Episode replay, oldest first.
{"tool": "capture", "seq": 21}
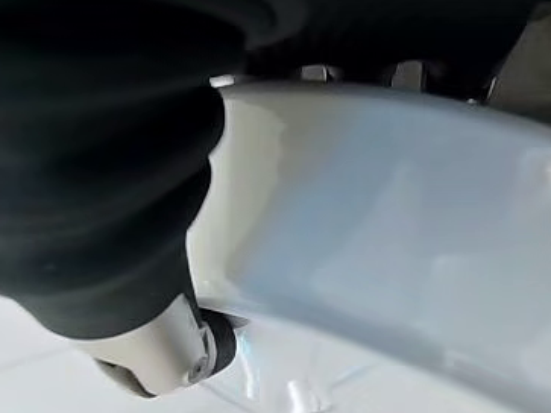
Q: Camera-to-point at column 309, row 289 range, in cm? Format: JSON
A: {"result_cm": 10.2}
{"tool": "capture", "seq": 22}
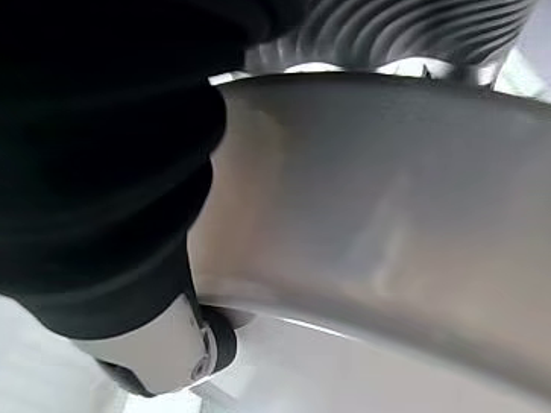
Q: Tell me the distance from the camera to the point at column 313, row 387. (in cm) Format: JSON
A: {"result_cm": 16.2}
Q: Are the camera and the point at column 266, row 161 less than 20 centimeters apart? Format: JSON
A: {"result": true}
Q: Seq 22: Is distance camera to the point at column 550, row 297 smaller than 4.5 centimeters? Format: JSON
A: {"result": false}
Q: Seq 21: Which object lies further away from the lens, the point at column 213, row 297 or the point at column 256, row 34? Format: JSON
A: {"result": "point at column 213, row 297"}
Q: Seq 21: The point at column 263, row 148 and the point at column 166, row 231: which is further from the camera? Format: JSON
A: {"result": "point at column 263, row 148"}
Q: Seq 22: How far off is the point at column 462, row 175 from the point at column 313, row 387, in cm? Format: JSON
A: {"result_cm": 10.7}
